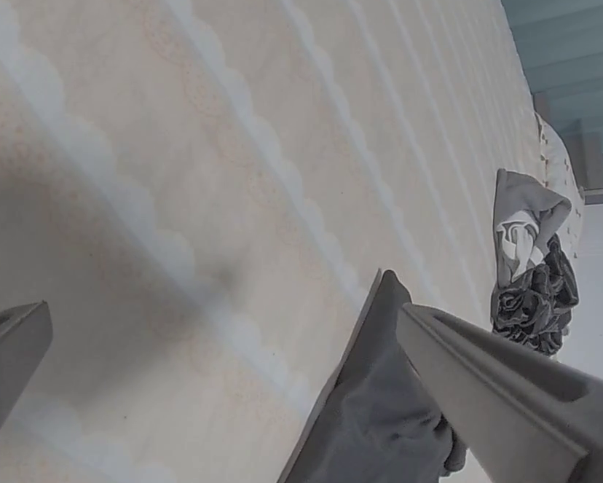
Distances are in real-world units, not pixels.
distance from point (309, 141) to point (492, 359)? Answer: 16.8 cm
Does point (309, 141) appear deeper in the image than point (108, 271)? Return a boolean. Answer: True
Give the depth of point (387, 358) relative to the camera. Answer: 27.1 cm
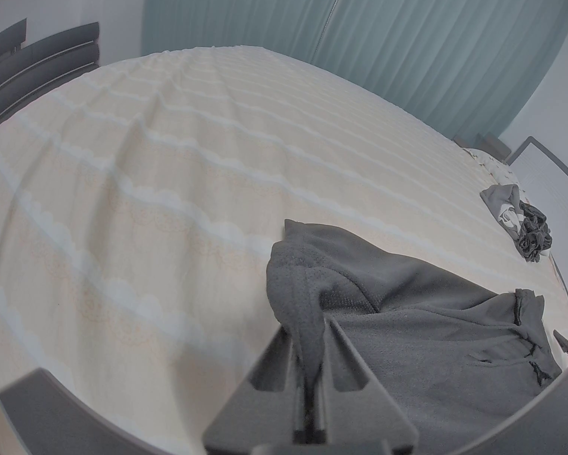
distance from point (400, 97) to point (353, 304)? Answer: 159.1 cm
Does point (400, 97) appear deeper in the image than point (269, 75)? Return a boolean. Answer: True
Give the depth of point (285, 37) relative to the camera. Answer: 97.4 cm
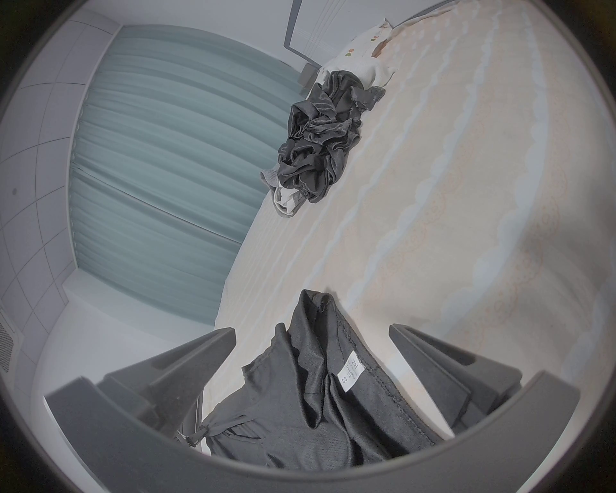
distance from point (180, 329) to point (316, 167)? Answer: 277.4 cm
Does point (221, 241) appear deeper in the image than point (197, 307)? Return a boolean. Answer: False
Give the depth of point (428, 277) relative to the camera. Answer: 9.8 cm
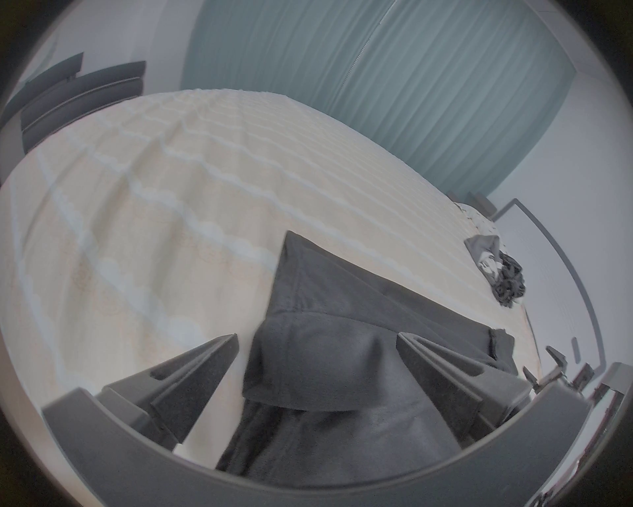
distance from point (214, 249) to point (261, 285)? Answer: 4.7 cm
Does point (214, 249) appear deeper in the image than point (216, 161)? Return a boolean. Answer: False
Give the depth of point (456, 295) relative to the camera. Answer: 25.5 cm
